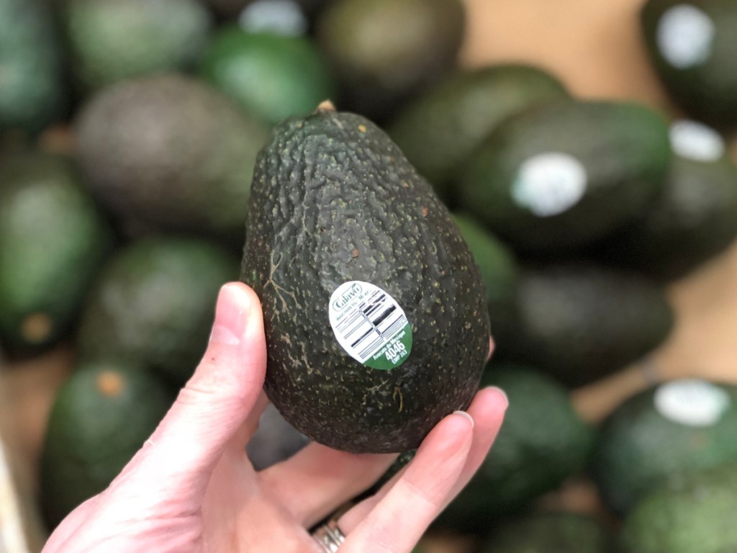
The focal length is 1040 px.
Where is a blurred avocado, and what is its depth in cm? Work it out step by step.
Location: (566, 173)
Opposite edges: (462, 207), (667, 142)
Span in pixels = √((667 − 462)² + (207 − 142)²) = 215 px
Physical span ≈ 8.7 cm
Distance from the camera = focal length × physical span ÷ span in pixels = 1040 × 8.7 ÷ 215 = 42.1 cm
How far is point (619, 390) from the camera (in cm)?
48.6
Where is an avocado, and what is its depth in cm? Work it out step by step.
Location: (359, 288)
Opposite edges: (312, 114), (403, 451)
Span in pixels = √((403 − 312)² + (451 − 114)²) = 349 px
Physical span ≈ 10.0 cm
Distance from the camera = focal length × physical span ÷ span in pixels = 1040 × 10.0 ÷ 349 = 29.8 cm
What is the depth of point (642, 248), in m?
0.46
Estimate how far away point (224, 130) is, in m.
0.43
